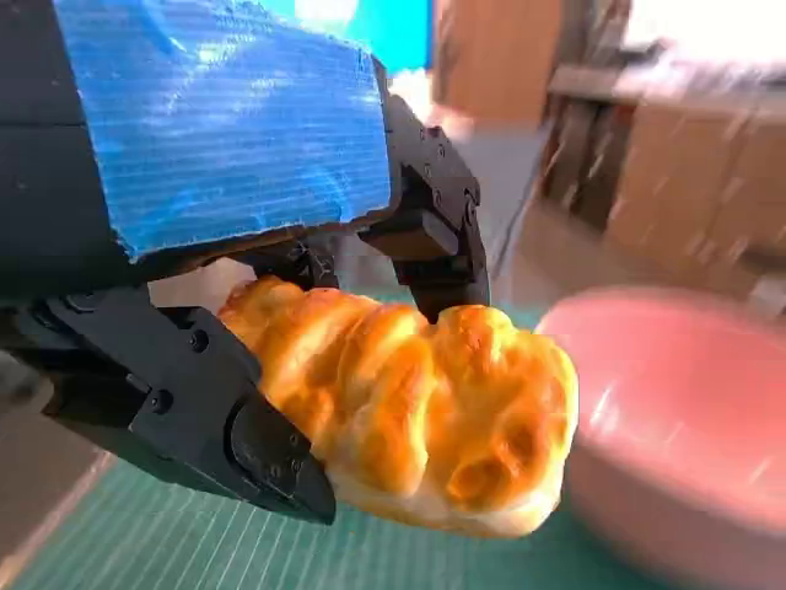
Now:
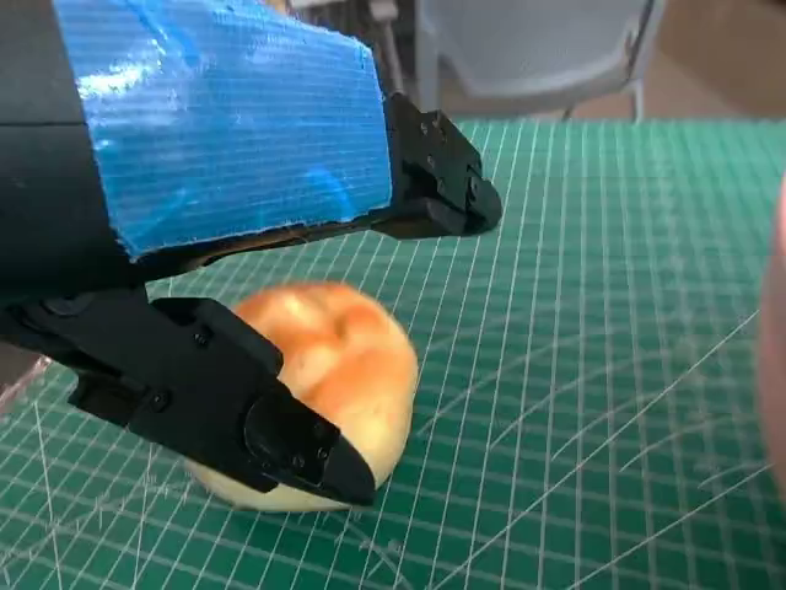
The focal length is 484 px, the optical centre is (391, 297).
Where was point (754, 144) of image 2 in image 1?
hidden
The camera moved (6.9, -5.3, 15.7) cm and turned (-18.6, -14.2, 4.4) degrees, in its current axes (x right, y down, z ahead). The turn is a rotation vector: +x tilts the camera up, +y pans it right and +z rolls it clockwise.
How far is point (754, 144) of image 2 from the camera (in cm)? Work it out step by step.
Match in image 1: hidden, so can't triangulate
Estimated depth ~ 24.9 cm
